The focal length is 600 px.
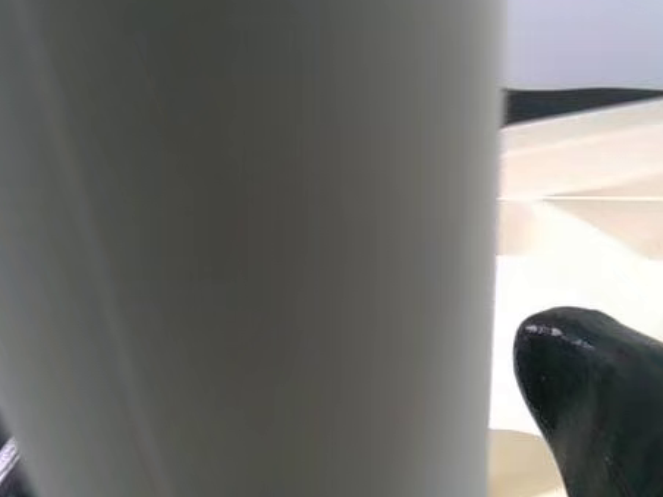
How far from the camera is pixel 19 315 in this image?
5.6 centimetres

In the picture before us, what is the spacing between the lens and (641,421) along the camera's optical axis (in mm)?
67

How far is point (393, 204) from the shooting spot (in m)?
0.056

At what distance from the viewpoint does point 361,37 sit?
0.051 meters

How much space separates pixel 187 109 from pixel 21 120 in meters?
0.013

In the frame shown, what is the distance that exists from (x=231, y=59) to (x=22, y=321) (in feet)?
0.105

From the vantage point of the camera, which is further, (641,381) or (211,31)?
(641,381)

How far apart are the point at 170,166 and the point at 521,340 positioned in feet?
0.220

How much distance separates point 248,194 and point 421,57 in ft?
0.066

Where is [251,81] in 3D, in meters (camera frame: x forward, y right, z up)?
(0.048, -0.006, 0.013)

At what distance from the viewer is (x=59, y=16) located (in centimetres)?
4.4

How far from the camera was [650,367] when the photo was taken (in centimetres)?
7.0

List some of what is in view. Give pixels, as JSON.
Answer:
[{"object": "leg", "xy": [219, 305]}]

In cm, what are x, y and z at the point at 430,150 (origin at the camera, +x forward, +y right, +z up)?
(5.7, 0.9, 0.9)

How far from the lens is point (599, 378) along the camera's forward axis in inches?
2.93

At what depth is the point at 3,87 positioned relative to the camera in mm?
46

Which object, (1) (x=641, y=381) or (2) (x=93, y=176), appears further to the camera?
(1) (x=641, y=381)
